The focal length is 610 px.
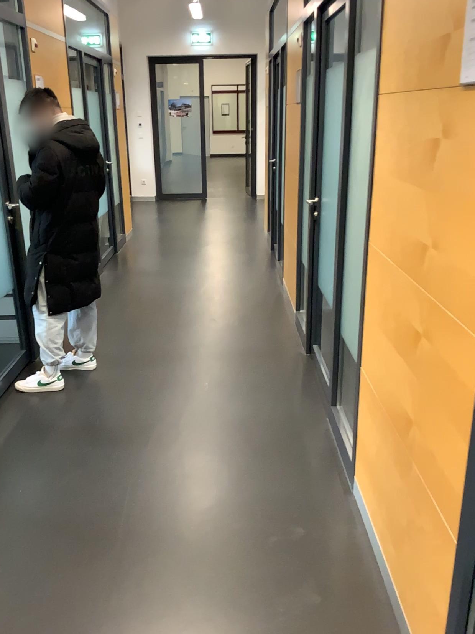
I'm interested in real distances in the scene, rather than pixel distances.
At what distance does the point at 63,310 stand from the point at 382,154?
2262 mm

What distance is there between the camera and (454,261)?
1.37 meters

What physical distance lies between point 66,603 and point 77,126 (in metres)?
2.47

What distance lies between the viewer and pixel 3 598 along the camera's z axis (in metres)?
2.03

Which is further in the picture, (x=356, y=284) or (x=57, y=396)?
(x=57, y=396)

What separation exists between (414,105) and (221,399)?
213 centimetres

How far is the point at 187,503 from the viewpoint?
253 centimetres

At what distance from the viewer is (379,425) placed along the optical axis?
2.12 meters

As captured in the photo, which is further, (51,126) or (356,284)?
(51,126)

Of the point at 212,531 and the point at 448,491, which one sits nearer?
the point at 448,491

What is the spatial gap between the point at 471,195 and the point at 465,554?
794 millimetres

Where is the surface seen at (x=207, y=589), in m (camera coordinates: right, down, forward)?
(-0.10, 0.92, 2.06)

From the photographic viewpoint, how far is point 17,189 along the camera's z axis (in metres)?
3.42

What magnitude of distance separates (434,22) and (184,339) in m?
3.12

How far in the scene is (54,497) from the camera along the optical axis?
101 inches

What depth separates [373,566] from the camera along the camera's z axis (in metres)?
2.14

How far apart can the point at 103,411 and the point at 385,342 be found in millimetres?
1845

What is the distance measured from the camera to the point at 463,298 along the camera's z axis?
4.34 feet

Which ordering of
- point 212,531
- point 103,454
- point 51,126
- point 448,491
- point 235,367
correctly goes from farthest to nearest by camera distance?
point 235,367
point 51,126
point 103,454
point 212,531
point 448,491

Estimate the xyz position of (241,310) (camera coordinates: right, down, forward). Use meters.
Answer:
(0.03, -0.05, 4.95)

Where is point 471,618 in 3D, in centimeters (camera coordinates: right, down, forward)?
(55, 71, 145)

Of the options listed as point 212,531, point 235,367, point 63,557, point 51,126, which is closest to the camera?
point 63,557

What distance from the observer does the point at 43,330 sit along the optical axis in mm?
3778
